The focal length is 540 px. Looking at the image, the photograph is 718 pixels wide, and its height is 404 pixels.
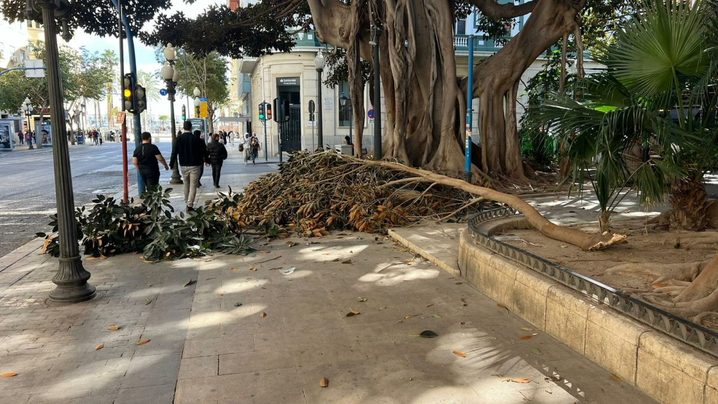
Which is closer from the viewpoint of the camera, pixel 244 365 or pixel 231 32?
pixel 244 365

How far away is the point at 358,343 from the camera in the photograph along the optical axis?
4.33m

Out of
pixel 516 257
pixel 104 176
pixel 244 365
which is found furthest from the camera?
pixel 104 176

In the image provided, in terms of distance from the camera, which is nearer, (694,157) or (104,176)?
(694,157)

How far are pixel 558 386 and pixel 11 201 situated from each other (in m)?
14.6

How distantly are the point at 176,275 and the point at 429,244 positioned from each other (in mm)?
3417

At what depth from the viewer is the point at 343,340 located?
173 inches

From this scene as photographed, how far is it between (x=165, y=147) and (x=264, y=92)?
2547cm

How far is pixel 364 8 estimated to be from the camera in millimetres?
12406

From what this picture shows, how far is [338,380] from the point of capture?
371 cm

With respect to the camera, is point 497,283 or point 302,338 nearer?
point 302,338

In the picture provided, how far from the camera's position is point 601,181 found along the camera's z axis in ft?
17.3

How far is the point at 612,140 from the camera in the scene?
17.1 ft

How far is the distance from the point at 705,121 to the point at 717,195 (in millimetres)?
7980

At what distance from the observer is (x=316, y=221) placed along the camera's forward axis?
9.15m

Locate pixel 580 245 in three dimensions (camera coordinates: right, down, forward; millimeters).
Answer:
(2305, 448, 5566)

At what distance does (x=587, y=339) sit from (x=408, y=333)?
1398 mm

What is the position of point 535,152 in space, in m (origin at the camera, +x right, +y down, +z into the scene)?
(5.50, -1.55, 16.66)

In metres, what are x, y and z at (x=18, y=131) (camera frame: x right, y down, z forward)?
(-37.01, -7.68, 58.25)

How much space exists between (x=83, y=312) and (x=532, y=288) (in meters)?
4.23

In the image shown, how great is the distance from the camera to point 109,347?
435 centimetres

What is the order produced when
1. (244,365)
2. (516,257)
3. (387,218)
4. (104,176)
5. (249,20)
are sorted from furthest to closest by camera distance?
(104,176) > (249,20) > (387,218) > (516,257) > (244,365)

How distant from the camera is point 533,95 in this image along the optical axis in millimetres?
18344
